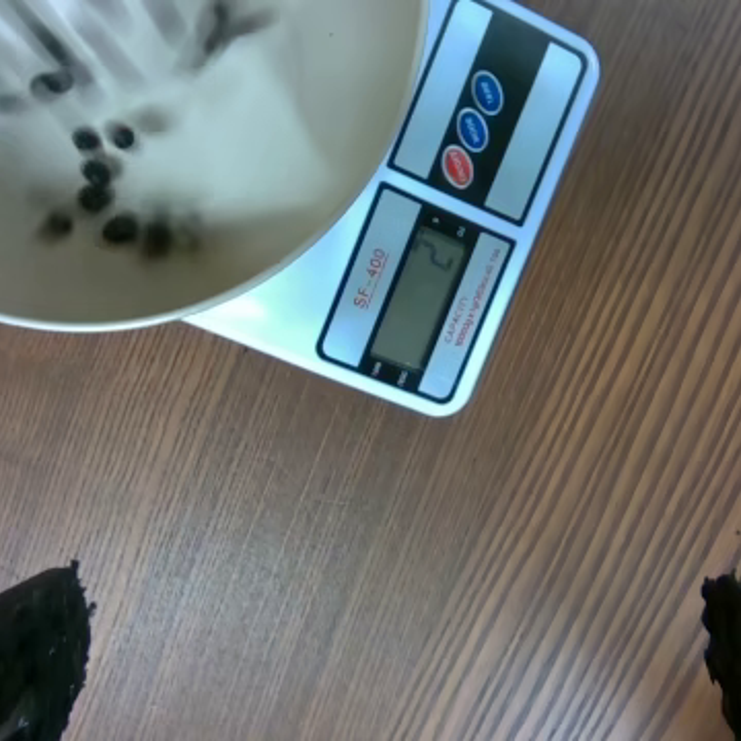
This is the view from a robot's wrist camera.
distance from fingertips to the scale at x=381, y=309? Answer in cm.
16.5
